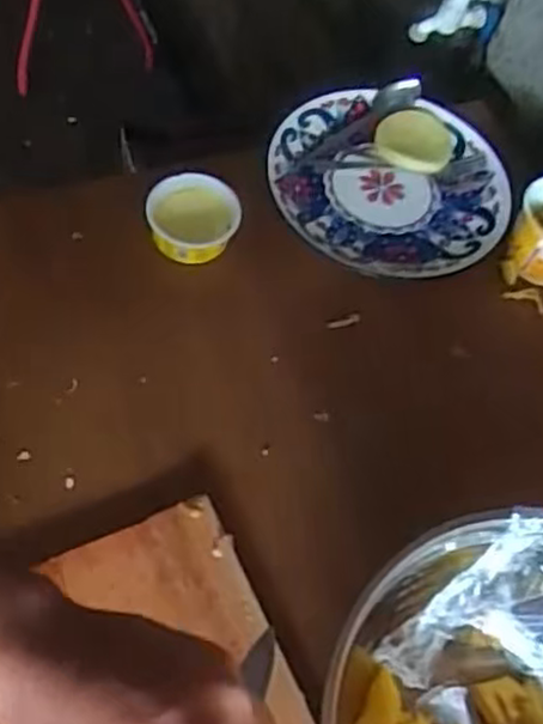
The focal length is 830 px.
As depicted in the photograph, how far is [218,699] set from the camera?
33.6cm

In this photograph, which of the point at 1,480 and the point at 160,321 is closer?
the point at 1,480

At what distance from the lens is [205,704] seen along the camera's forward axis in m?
0.334

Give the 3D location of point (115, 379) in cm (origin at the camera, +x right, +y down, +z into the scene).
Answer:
(-15.2, 1.7, 79.6)

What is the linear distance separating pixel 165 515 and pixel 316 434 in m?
0.171

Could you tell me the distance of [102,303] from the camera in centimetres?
84.7

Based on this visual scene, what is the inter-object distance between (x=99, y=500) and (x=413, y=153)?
55.2 cm

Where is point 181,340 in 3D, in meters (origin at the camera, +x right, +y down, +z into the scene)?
(-0.091, -0.022, 0.826)

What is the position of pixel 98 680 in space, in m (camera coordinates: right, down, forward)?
(-0.070, 0.128, 0.340)

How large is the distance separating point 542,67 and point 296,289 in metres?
0.493

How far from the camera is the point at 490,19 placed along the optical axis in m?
1.162

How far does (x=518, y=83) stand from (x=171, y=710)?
1025mm

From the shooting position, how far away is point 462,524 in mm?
605

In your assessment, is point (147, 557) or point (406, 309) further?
point (406, 309)

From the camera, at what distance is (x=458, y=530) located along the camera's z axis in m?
0.609

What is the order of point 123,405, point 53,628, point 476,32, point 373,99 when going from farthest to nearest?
point 476,32
point 373,99
point 123,405
point 53,628

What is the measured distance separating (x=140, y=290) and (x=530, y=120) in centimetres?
62.1

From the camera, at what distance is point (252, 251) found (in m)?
0.880

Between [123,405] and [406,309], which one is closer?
[123,405]

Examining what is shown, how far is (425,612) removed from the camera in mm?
641

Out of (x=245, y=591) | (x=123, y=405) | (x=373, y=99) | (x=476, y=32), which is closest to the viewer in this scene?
(x=245, y=591)

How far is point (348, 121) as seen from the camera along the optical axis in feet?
3.228

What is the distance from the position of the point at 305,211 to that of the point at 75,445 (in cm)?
36.0
